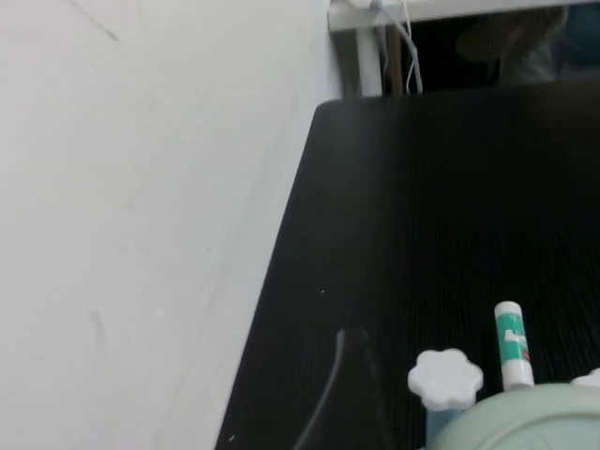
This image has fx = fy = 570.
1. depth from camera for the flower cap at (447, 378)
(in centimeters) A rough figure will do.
25 centimeters.
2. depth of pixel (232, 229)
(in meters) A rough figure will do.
0.46 meters.
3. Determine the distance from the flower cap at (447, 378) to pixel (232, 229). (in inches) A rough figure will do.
10 inches.
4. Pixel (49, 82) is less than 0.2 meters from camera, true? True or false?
False.
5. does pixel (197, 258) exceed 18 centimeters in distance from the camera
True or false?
True.
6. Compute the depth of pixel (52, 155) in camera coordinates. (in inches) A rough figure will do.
10 inches.
